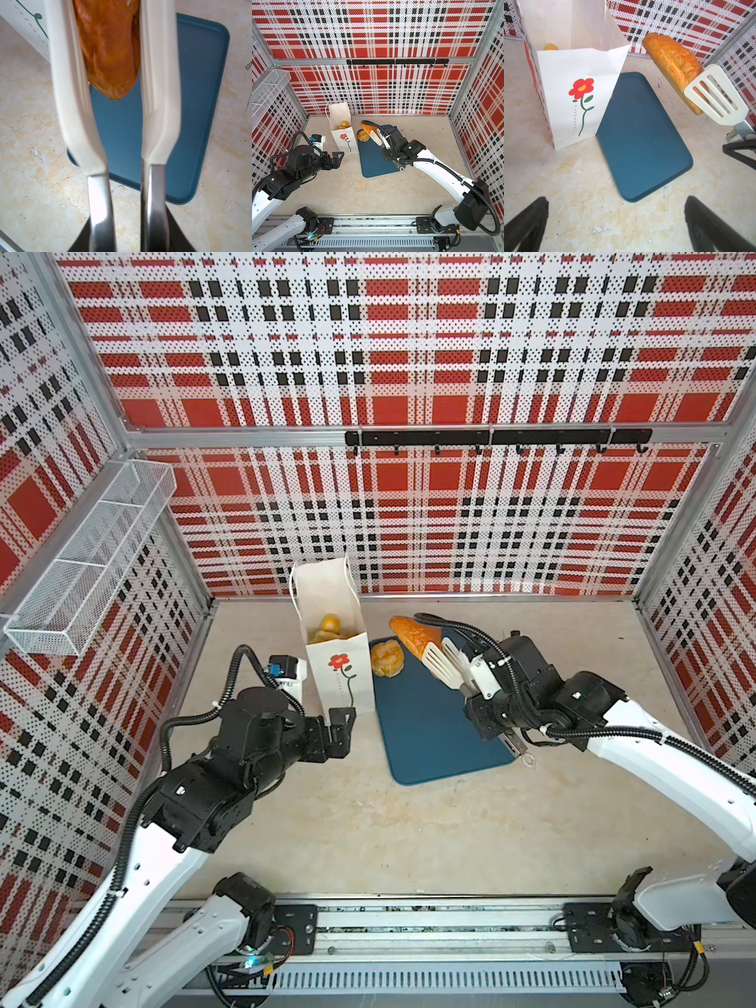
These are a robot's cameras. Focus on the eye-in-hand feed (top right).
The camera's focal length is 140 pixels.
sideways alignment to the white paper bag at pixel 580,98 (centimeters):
left 6
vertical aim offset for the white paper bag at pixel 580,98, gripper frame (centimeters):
up 2
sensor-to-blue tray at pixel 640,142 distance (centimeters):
43
